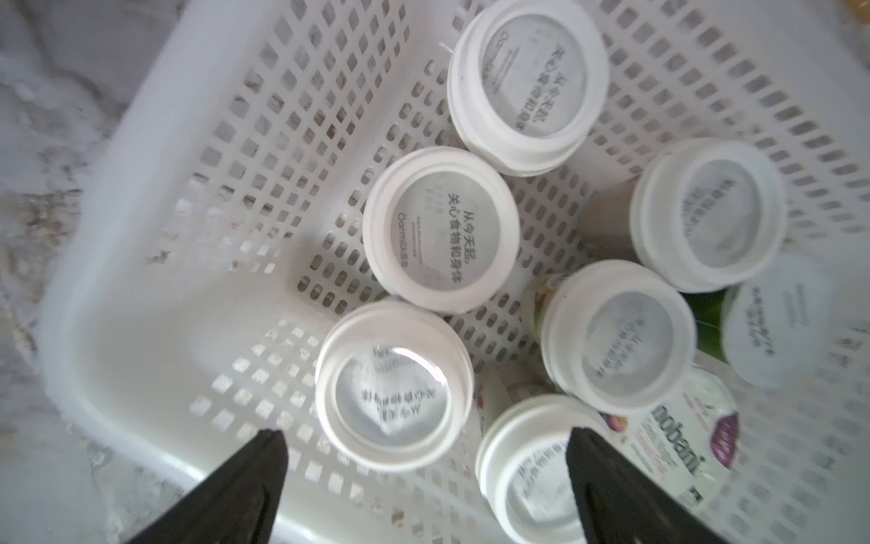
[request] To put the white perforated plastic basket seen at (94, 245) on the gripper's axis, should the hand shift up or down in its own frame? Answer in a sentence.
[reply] In gripper coordinates, the vertical direction toward the white perforated plastic basket seen at (94, 245) is up.
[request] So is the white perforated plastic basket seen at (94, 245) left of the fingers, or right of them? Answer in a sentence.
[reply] For alignment with the white perforated plastic basket seen at (94, 245), the direction of travel is left.
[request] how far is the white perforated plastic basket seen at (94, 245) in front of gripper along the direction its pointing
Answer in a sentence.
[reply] Moving straight along its axis, the tool tip reaches the level of the white perforated plastic basket seen at (94, 245) after 2.6 cm.
